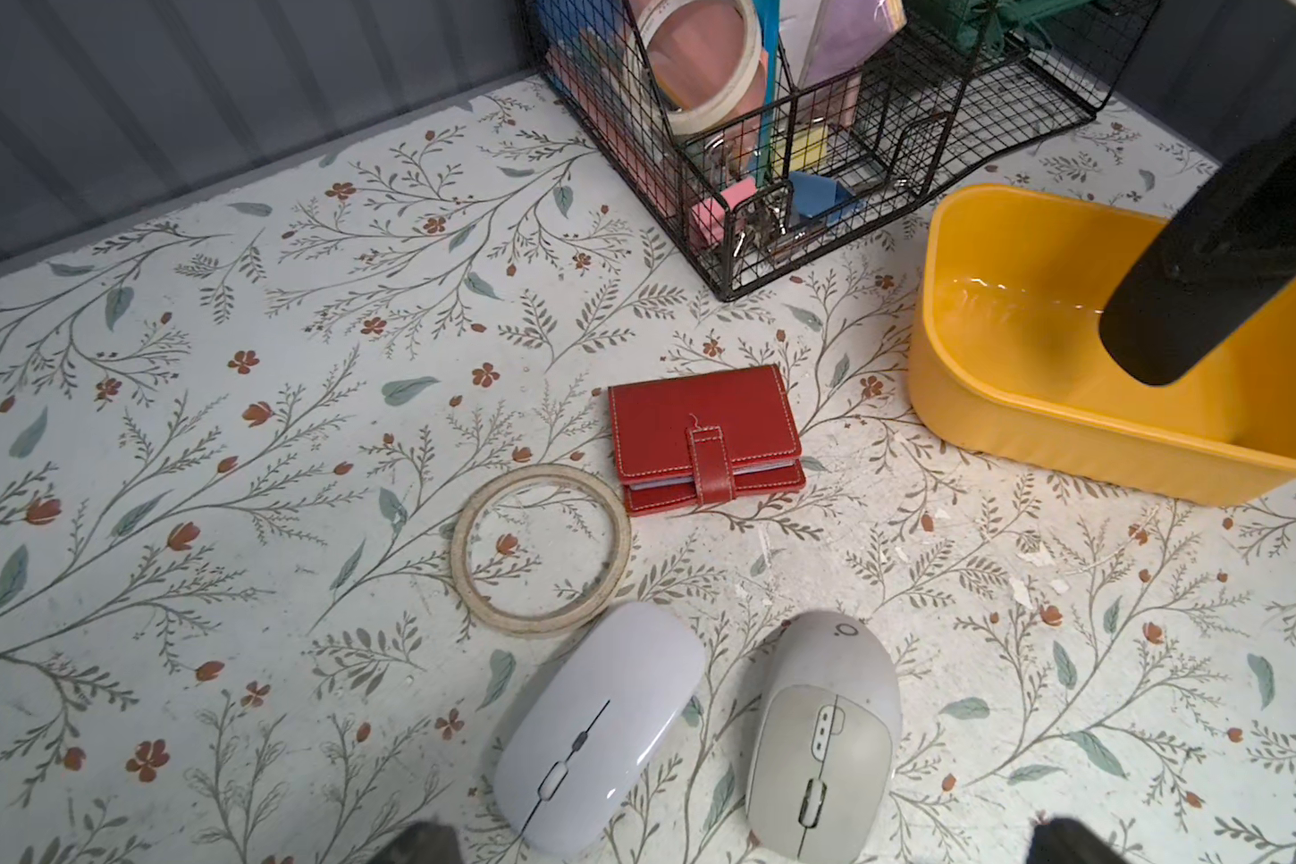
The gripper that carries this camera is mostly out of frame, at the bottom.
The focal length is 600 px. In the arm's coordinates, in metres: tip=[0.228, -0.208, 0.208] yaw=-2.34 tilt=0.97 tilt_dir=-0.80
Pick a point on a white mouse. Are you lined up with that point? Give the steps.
White mouse: pixel (599, 725)
Going straight down, the gripper lands at: (711, 856)
Gap right in the image ~ -0.050 m
Gap up in the image ~ 0.047 m
Image right, in the arm's axes = (cos(yaw), sin(yaw)) = (cos(-2.34), sin(-2.34)) = (-0.696, -0.718)
Image up, in the arm's axes = (-sin(yaw), cos(yaw)) = (0.718, -0.696)
Move = gap right * image right + gap up * image up = -0.050 * (-0.696, -0.718) + 0.047 * (0.718, -0.696) = (0.069, 0.003) m
Target = tip + move = (0.228, -0.208) + (0.069, 0.003) = (0.297, -0.205) m
Distance to move = sqrt(0.069**2 + 0.003**2) = 0.069 m
Lined up (within 0.02 m)? 0.069 >= 0.02, so no
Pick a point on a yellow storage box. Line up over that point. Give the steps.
Yellow storage box: pixel (1083, 437)
Going straight down, the gripper lands at: (711, 856)
Gap right in the image ~ 0.198 m
Gap up in the image ~ 0.187 m
Image right, in the arm's axes = (cos(yaw), sin(yaw)) = (cos(-2.34), sin(-2.34)) = (-0.696, -0.718)
Image up, in the arm's axes = (-sin(yaw), cos(yaw)) = (0.718, -0.696)
Move = gap right * image right + gap up * image up = 0.198 * (-0.696, -0.718) + 0.187 * (0.718, -0.696) = (-0.004, -0.272) m
Target = tip + move = (0.228, -0.208) + (-0.004, -0.272) = (0.224, -0.480) m
Distance to move = sqrt((-0.004)**2 + (-0.272)**2) = 0.272 m
Lined up before moving (within 0.02 m)? 0.272 >= 0.02, so no
